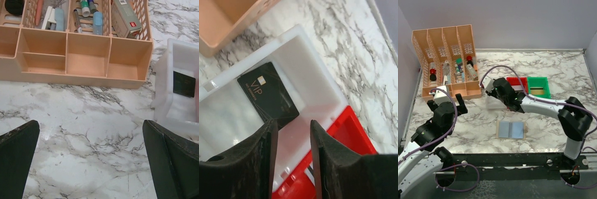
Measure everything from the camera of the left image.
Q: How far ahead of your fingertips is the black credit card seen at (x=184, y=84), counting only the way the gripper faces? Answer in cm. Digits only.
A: 21.9
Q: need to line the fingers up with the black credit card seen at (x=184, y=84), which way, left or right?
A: right
